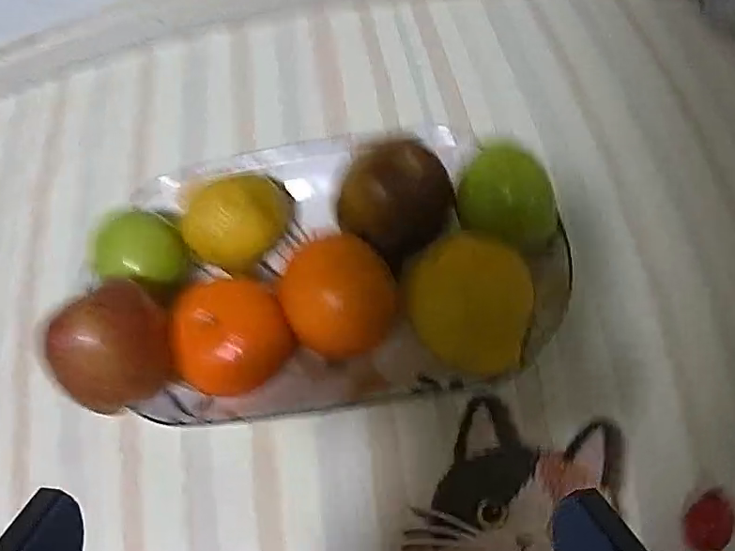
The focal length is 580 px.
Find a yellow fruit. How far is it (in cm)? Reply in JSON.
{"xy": [469, 294], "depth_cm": 25.2}
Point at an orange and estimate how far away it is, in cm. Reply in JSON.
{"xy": [229, 332], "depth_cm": 27.1}
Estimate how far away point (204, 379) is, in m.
0.277
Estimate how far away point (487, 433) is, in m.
0.290
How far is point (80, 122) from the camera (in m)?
0.419
